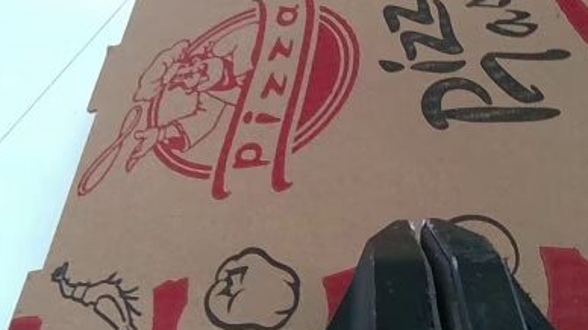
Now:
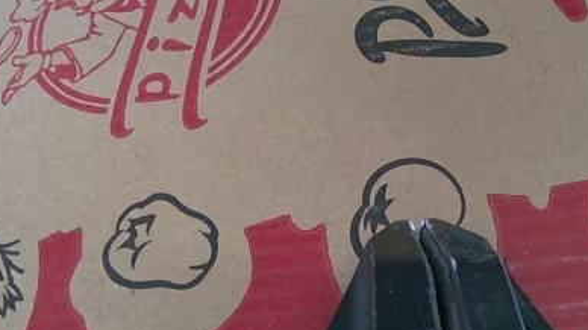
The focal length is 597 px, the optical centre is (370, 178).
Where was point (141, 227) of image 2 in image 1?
[236, 277]
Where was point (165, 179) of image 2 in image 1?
[257, 235]
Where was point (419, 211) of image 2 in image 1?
hidden
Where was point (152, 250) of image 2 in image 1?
[244, 297]
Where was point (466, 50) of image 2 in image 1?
[521, 115]
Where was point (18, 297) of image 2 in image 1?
out of view
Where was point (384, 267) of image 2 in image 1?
on the gripper
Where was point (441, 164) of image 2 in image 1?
[497, 220]
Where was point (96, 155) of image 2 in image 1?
[201, 215]
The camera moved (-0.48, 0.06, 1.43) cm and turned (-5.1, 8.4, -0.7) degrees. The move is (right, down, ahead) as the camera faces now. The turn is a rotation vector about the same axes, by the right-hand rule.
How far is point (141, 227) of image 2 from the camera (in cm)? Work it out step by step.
In image 1: (236, 277)
Lens distortion: small
Without the rotation = (236, 277) rotated by (5.1, -8.4, 0.7) degrees = (141, 224)
Shift in y = 224 - 227 = -3 px, too small to triangulate
Depth ≈ 11.4 cm
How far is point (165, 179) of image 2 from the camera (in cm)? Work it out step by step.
In image 1: (257, 235)
Lens distortion: small
Without the rotation = (257, 235) rotated by (5.1, -8.4, 0.7) degrees = (163, 181)
Shift in x = 163 - 165 = -2 px, too small to triangulate
Depth ≈ 11.9 cm
